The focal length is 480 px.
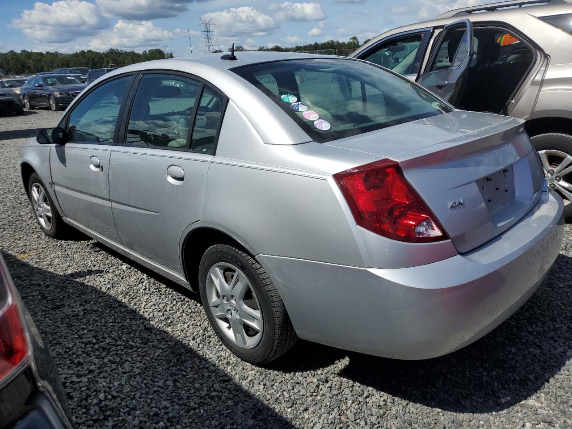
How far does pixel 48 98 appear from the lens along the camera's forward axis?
21234 mm

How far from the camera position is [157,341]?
2.89 metres

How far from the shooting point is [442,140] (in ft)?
6.97

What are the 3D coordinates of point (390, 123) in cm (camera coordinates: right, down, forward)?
(54, -47, 248)

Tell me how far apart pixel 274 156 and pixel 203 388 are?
1.25 metres

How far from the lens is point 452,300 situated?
1.85 meters

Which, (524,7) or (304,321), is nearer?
(304,321)

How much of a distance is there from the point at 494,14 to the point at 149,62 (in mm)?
3335

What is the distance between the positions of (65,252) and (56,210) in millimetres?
405

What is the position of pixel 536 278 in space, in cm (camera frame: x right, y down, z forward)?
(118, 30, 225)

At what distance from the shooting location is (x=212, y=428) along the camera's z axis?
218 cm

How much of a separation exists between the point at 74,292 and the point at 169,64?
1.85 m

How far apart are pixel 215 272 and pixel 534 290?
1632 millimetres

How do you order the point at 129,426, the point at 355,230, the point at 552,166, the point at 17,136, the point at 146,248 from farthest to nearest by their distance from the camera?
the point at 17,136 > the point at 552,166 > the point at 146,248 > the point at 129,426 > the point at 355,230

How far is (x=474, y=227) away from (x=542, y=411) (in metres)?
0.92

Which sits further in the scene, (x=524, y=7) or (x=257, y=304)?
(x=524, y=7)

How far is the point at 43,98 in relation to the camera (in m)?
21.5

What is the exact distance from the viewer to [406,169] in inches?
74.7

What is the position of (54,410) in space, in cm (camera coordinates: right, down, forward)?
(-57, 49, 118)

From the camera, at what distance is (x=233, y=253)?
2367 mm

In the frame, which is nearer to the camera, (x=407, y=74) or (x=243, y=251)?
(x=243, y=251)

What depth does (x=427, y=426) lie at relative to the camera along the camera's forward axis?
2.11 m

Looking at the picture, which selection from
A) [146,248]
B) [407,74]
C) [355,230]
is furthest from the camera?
[407,74]
